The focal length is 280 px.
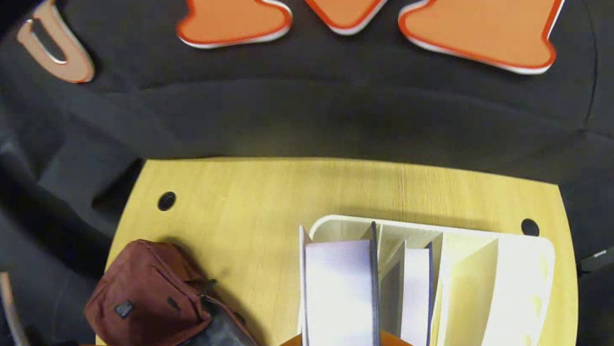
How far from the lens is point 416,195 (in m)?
0.525

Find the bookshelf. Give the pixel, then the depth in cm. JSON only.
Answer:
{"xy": [508, 291], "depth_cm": 25.1}

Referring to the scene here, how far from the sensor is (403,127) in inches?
14.79

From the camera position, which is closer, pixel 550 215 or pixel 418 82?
pixel 418 82

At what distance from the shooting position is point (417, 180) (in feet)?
1.784

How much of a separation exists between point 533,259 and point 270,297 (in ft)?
1.463

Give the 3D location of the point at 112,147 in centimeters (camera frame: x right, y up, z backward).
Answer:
(-53.0, 11.0, -60.5)

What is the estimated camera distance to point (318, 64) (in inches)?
10.95

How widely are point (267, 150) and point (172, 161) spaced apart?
1.049ft

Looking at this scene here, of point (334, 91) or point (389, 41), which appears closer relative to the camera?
point (389, 41)

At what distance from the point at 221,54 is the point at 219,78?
0.166 feet

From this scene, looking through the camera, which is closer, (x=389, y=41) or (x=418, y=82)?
(x=389, y=41)

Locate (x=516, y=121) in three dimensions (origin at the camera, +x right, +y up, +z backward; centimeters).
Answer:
(26.9, 9.4, -27.8)

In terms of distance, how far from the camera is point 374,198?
1.753ft

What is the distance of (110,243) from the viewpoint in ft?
2.020

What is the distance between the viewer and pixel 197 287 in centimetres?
38.5

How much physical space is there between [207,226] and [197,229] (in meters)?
0.027

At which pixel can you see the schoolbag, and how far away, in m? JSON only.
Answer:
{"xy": [147, 297], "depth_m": 0.378}

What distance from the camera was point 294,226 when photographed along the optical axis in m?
0.525
